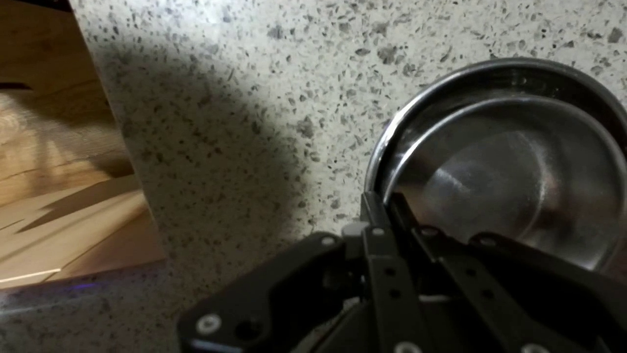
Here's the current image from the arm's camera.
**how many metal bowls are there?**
There are two metal bowls.

**Compute the depth of the spot at (221, 320) in camera coordinates. Give it in mm.**
86

**From the camera, how far is the smaller inner bowl at pixel (494, 177)? Give it in mm.**
193

**Distance of the spot at (221, 320) relative to the smaller inner bowl at pixel (494, 177)? Give it in mm.**
163

**Depth to the larger outer bowl at pixel (514, 64), please. Give it in mm.**
162

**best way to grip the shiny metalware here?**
pinch it by the rim

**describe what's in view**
A black gripper is over a speckled light countertop at the rim of two nested metal bowls, with wood-toned surfaces off to the left.

